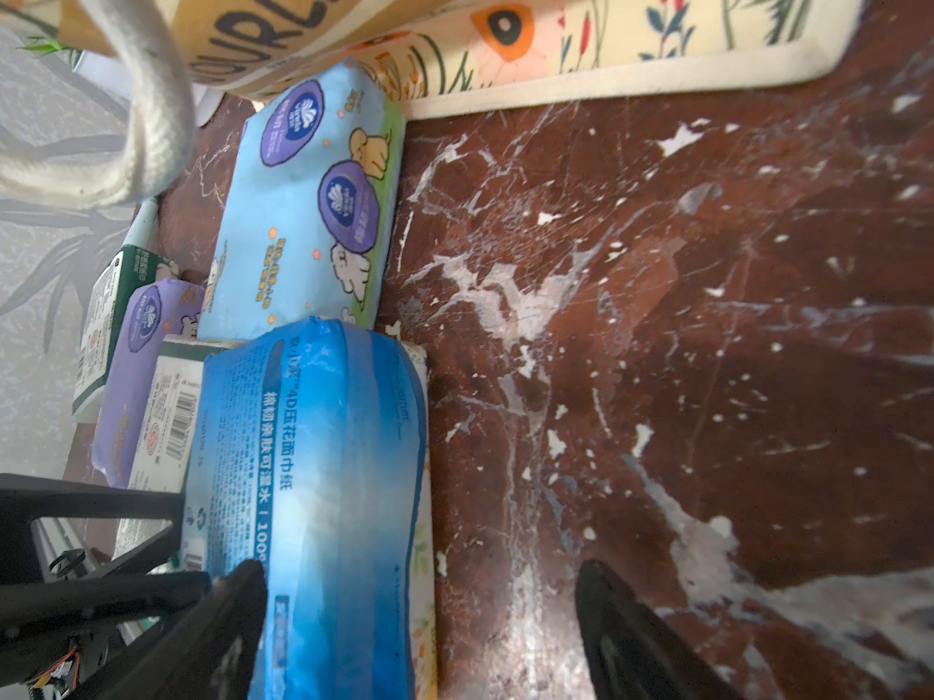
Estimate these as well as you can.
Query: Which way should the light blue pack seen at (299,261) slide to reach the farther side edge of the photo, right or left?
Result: right
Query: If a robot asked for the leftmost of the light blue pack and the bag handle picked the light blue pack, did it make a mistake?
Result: yes
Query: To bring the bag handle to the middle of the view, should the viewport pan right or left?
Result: left
